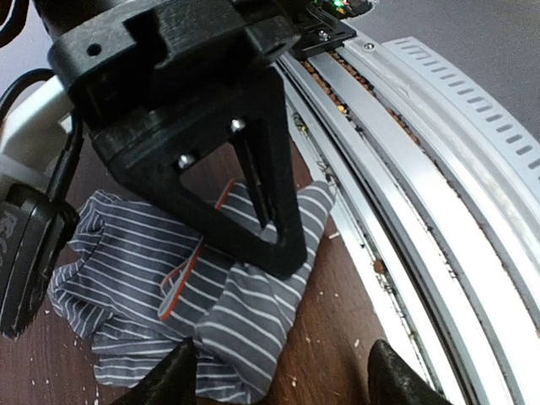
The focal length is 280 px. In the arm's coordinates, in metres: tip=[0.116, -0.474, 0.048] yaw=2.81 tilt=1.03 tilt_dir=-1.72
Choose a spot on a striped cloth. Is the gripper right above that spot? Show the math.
Striped cloth: pixel (237, 311)
Going straight down, the gripper lands at: (303, 359)
Offset right in the image: about -0.018 m
Offset up in the image: about 0.017 m
Image right, in the arm's axes = (cos(yaw), sin(yaw)) = (cos(2.81), sin(2.81)) = (-0.946, 0.326)
Image up, in the arm's axes = (-sin(yaw), cos(yaw)) = (-0.326, -0.946)
Move = offset right * image right + offset up * image up = -0.018 * (-0.946, 0.326) + 0.017 * (-0.326, -0.946) = (0.011, -0.022) m
Target = tip + move = (0.116, -0.474) + (0.011, -0.022) = (0.127, -0.496) m
Distance to move = sqrt(0.011^2 + (-0.022)^2) = 0.025 m
Lined up (within 0.02 m)? 0.025 >= 0.02, so no
